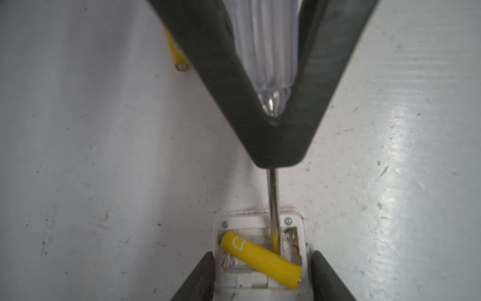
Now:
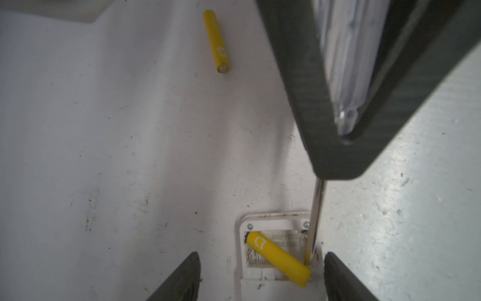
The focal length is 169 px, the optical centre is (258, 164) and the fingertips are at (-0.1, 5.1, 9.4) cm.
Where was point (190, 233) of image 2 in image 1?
[153, 249]
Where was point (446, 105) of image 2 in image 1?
[418, 84]
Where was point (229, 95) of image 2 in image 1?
[190, 94]
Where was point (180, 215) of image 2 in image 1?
[142, 229]
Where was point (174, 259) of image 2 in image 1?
[136, 280]
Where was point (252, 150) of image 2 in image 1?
[216, 150]
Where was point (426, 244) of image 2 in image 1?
[414, 241]
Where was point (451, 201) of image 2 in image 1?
[436, 188]
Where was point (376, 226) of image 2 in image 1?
[357, 224]
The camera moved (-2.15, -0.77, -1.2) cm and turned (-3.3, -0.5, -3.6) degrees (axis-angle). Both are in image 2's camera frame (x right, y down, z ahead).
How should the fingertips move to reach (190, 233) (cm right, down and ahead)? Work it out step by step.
In image 1: (153, 249)
Lens distortion: small
Corrected for the turn = (153, 249) rotated by (3.3, 0.5, 3.6) degrees = (153, 230)
Disparity in x = 153 - 190 = -37 px
Pixels from centre = 153 - 258 = -105 px
Depth = (focal length * move right - pixels from centre * move ahead) / disparity = (169 * (-2.15) - (-105) * (-1.2)) / (-37) = (-363.35 - 126) / (-37) = -489.35 / (-37) = 13.2 cm
Right of the camera ~ -5.3 cm
Down from the camera ~ 5.1 cm
Offset = (right, down, depth) - fingertips = (-5.3, 5.1, 13.2) - (-0.1, 5.1, 9.4) = (-5.2, 0.0, 3.8) cm
If I closed now, would that point be between the fingertips? no
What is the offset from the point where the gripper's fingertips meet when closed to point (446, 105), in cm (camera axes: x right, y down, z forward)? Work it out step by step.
In image 1: (418, 84)
Lens distortion: small
Corrected for the turn = (418, 84) rotated by (3.3, 0.5, 3.6) degrees = (431, 82)
Disparity in y = 82 - 105 = -23 px
Pixels from centre = 82 - 164 = -82 px
Depth = (focal length * move down - pixels from centre * move ahead) / disparity = (169 * (-0.77) - (-82) * (-1.2)) / (-23) = (-130.13 - 98.4) / (-23) = -228.53 / (-23) = 9.9 cm
Right of the camera ~ 11.0 cm
Down from the camera ~ -3.3 cm
Offset = (right, down, depth) - fingertips = (11.0, -3.3, 9.9) - (-0.1, 5.1, 9.4) = (11.1, -8.4, 0.5) cm
If I closed now, would that point be between the fingertips? no
